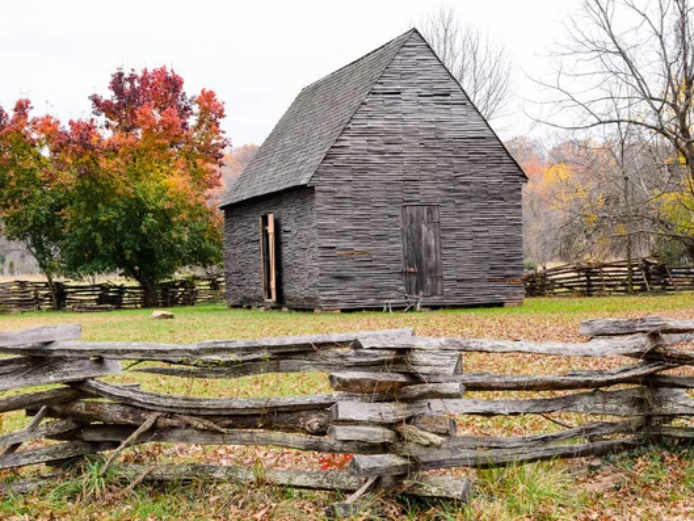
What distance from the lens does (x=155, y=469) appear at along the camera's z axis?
580cm

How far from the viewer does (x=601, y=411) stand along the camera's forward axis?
6.30m

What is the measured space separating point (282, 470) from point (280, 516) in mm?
347

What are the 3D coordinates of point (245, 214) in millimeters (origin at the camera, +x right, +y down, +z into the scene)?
(-3176, -1444, 25390)

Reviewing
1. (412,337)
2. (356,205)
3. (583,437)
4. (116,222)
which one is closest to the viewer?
(412,337)

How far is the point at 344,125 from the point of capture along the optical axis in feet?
68.5

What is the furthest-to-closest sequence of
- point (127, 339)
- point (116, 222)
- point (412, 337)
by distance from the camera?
point (116, 222)
point (127, 339)
point (412, 337)

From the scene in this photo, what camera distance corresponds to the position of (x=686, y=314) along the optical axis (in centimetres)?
1711

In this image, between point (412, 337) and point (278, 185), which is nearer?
point (412, 337)

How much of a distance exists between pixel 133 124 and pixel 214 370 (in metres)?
38.3

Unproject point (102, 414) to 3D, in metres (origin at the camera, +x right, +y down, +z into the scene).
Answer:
(-1.74, 1.10, 5.76)

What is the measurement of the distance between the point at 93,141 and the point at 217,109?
32.8 ft

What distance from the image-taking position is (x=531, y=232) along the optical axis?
49.6 metres

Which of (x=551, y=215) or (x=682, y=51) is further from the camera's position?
(x=551, y=215)

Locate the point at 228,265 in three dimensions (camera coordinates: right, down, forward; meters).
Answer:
(-3.96, 0.18, 27.05)

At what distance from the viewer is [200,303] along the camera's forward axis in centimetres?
3284

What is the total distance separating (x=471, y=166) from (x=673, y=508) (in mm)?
16601

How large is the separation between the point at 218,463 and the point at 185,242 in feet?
81.8

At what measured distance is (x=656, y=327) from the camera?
5.91 meters

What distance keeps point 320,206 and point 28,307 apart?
16043mm

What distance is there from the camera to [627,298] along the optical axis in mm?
25642

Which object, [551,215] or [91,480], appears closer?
[91,480]

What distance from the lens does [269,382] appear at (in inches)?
410
